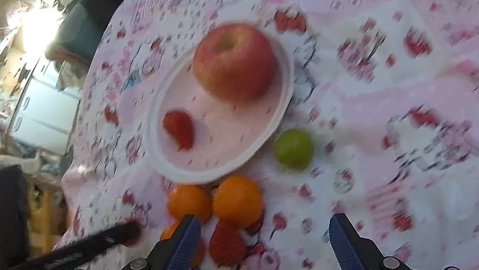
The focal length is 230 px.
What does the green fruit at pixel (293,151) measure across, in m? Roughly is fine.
0.03 m.
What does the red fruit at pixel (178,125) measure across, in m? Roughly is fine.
0.03 m.
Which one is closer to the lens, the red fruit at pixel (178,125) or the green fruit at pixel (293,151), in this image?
The green fruit.
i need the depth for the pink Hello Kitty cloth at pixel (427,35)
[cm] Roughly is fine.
15 cm.
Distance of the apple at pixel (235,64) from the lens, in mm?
189 mm.
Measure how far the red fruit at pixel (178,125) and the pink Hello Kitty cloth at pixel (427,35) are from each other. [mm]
272 mm.
